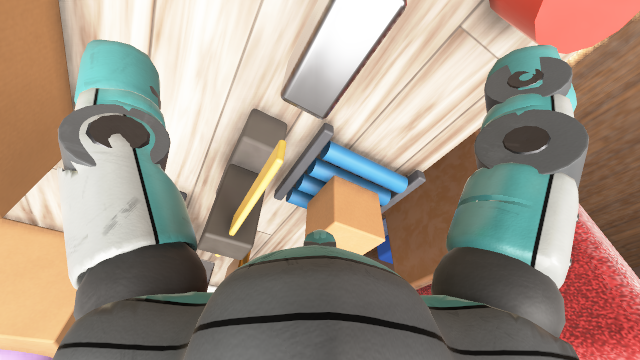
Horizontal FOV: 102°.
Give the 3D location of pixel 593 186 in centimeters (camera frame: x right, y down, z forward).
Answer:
(180.4, 4.3, 173.4)

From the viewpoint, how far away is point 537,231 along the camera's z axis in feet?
0.177

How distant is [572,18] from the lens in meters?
0.289

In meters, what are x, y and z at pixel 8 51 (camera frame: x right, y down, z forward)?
(-0.417, -0.172, 0.352)

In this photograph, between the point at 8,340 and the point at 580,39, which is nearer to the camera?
the point at 580,39

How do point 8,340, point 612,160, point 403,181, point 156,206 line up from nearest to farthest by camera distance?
1. point 156,206
2. point 403,181
3. point 8,340
4. point 612,160

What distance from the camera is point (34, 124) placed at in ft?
1.482

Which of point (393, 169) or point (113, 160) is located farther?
point (393, 169)

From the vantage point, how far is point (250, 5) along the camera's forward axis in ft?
1.312

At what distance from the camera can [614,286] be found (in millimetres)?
437

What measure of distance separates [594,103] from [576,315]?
1375 millimetres

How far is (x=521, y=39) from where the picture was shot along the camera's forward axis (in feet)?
1.395

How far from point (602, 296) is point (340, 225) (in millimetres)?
450

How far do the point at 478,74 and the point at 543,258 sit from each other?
1.716ft

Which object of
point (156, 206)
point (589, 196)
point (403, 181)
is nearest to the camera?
point (156, 206)

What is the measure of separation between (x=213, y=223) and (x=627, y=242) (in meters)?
3.364

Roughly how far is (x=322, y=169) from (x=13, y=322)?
3.220 feet

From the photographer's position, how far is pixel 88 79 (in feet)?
0.249

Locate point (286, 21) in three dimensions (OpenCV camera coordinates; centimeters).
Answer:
(-5.3, -25.0, 41.5)

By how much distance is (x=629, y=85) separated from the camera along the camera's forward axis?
1220 mm

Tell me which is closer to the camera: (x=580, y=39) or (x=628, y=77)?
(x=580, y=39)

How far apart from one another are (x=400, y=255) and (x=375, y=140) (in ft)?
1.355

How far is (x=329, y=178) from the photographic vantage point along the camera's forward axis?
0.607 meters
